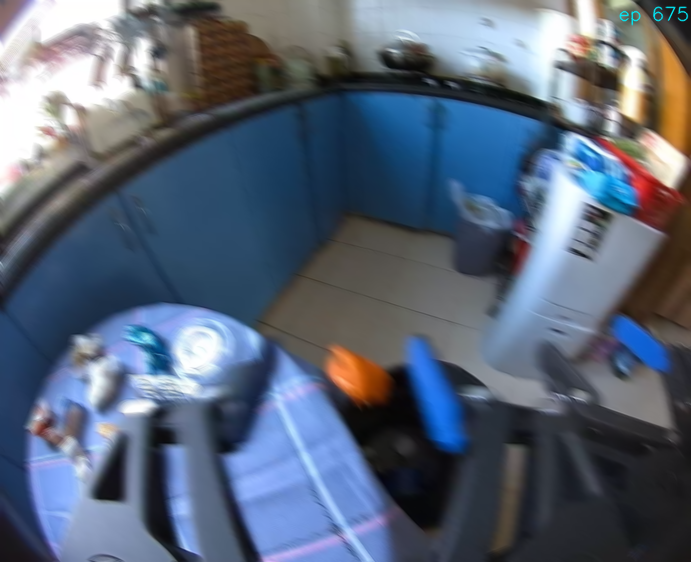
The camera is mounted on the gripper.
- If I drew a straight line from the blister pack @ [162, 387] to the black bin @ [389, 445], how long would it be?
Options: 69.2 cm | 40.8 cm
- 40.8 cm
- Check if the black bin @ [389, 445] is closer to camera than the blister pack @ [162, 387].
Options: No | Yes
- No
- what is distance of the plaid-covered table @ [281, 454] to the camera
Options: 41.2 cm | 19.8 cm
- 19.8 cm
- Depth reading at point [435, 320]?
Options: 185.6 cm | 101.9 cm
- 101.9 cm
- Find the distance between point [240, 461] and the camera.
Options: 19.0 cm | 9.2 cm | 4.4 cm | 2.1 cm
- 19.0 cm
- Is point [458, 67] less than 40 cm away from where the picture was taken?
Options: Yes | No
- No
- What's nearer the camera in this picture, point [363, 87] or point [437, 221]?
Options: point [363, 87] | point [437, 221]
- point [363, 87]
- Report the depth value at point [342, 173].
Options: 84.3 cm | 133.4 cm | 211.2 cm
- 133.4 cm
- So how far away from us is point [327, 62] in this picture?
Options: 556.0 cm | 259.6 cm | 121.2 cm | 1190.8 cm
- 121.2 cm
